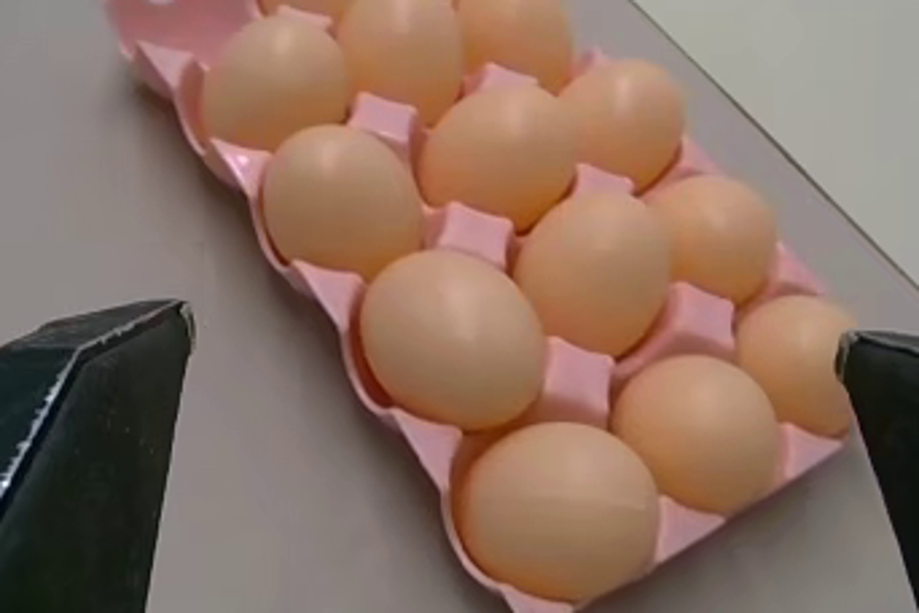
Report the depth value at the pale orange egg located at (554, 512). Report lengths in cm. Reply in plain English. I'd say 22 centimeters.
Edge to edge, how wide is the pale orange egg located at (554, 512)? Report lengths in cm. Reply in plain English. The pale orange egg located at (554, 512): about 4 centimeters.
